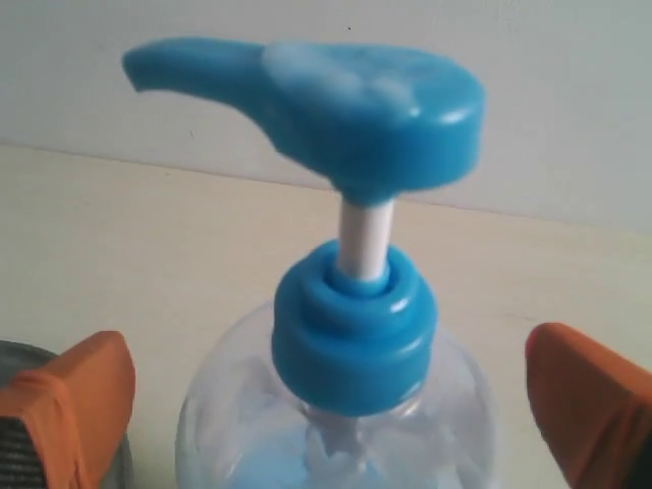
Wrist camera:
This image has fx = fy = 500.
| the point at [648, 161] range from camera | 43.7 centimetres |
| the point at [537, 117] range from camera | 43.2 centimetres |
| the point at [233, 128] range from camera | 49.7 centimetres |
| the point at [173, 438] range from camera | 29.9 centimetres |
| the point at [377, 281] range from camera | 9.6 centimetres |
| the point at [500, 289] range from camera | 41.0 centimetres |
